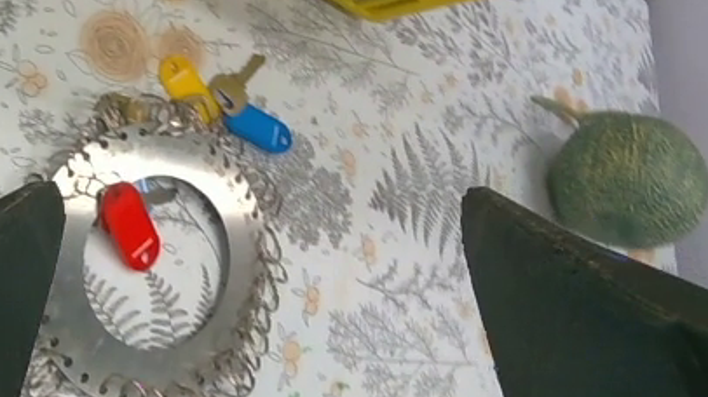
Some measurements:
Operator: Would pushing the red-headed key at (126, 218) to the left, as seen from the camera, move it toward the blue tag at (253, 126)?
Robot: no
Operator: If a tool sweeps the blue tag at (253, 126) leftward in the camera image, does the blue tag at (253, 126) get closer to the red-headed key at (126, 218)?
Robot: yes
